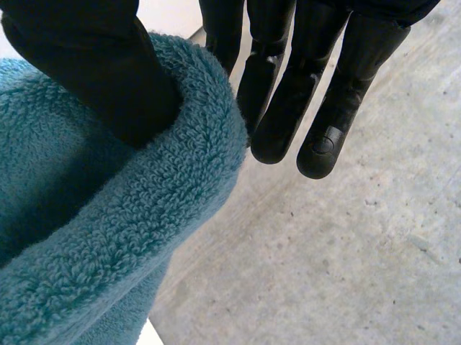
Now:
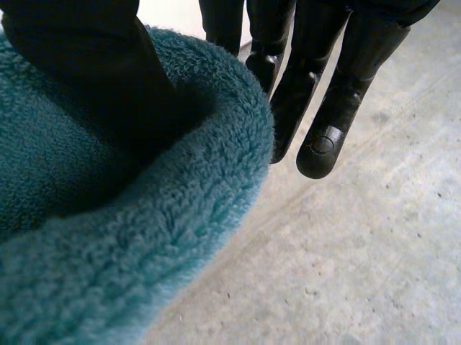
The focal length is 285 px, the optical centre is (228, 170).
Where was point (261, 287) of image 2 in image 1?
[322, 203]
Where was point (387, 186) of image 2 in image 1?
[444, 92]
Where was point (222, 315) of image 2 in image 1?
[288, 231]
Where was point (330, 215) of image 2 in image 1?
[385, 130]
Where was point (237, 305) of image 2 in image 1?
[301, 221]
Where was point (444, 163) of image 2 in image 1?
out of view
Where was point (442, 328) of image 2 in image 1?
out of view
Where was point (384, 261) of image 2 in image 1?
[444, 167]
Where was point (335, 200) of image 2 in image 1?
[388, 114]
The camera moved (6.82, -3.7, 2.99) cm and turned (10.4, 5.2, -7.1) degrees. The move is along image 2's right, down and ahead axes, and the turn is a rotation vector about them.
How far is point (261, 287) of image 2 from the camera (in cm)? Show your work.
In image 1: (322, 203)
Lens distortion: small
Without the rotation = (322, 203) rotated by (-10.4, -5.2, 7.1) degrees = (289, 266)
Disparity in x = 289 - 261 = 28 px
Pixels from centre = 289 - 228 = 61 px
Depth = (focal length × move right - pixels from centre × move ahead) / disparity = (285 × 6.82 - 61 × 2.99) / 28 = (1943.7 - 182.39) / 28 = 1761.31 / 28 = 62.9 cm
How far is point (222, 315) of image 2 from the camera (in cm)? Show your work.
In image 1: (288, 231)
Lens distortion: small
Without the rotation = (288, 231) rotated by (-10.4, -5.2, 7.1) degrees = (253, 292)
Disparity in x = 253 - 222 = 31 px
Pixels from centre = 253 - 228 = 25 px
Depth = (focal length × move right - pixels from centre × move ahead) / disparity = (285 × 6.82 - 25 × 2.99) / 31 = (1943.7 - 74.75) / 31 = 1868.95 / 31 = 60.3 cm
